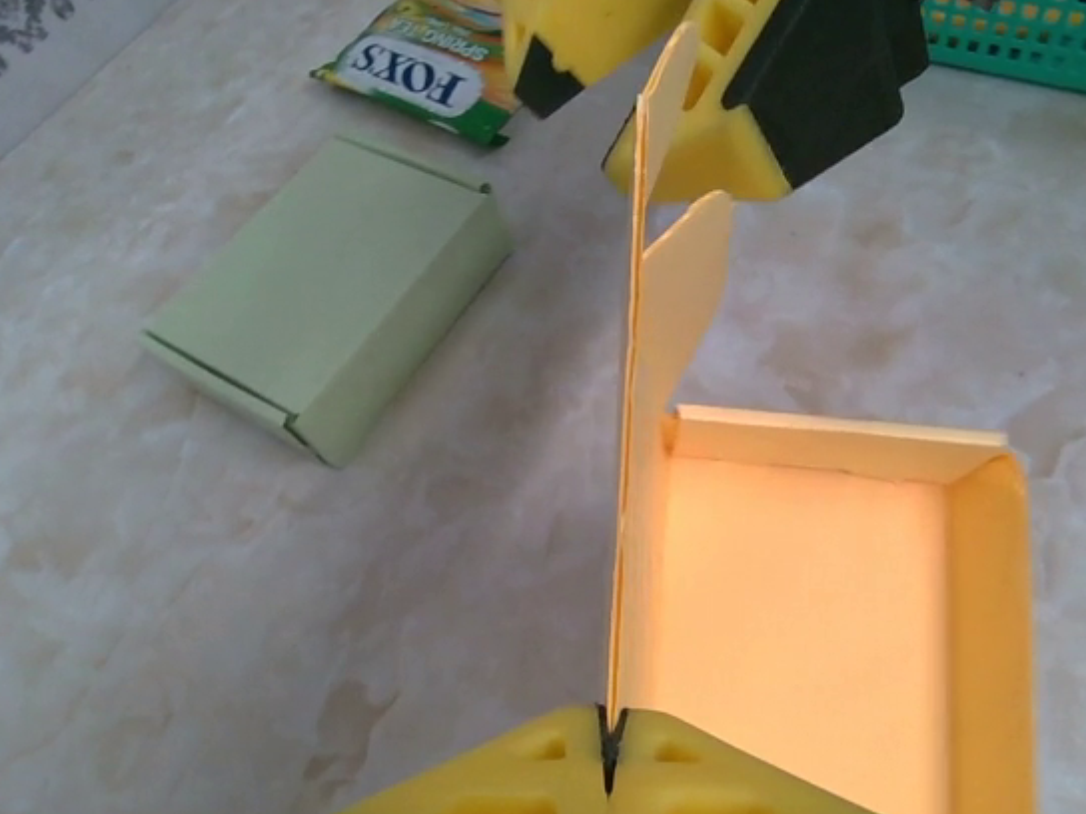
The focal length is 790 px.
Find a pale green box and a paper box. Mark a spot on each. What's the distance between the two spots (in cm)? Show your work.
Pale green box: pixel (312, 316), depth ~ 35.4 cm
Paper box: pixel (823, 575), depth ~ 26.3 cm
Difference across the image ~ 23.0 cm
Depth difference = 35.4 - 26.3 = 9.1 cm
Total distance = sqrt(difference across the image**2 + depth difference**2) = sqrt(23.0**2 + 9.1**2) = 24.7 cm
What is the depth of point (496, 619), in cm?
31.9
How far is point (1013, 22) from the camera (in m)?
0.393
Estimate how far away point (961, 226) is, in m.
0.383
